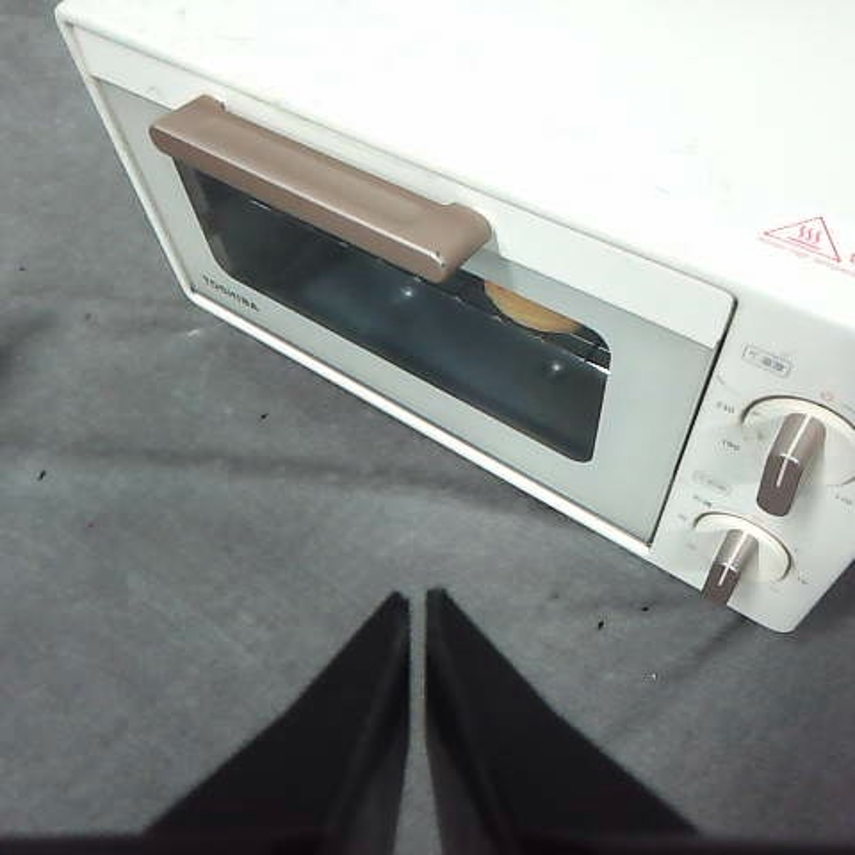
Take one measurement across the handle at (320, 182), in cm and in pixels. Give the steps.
Physical size ≈ 2.5 cm
Edges: (302, 222), (331, 158)
Size in pixels = √((331 - 302)² + (222 - 158)²) = 70 px
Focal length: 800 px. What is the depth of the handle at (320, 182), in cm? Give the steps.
Distance from the camera = focal length × physical size / size in pixels = 800 × 2.5 / 70 = 28.6 cm
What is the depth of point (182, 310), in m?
0.513
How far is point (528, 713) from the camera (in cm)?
8.5
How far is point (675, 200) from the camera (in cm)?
23.6
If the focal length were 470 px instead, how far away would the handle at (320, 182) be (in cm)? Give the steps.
Distance from the camera = focal length × physical size / size in pixels = 470 × 2.5 / 70 = 16.8 cm
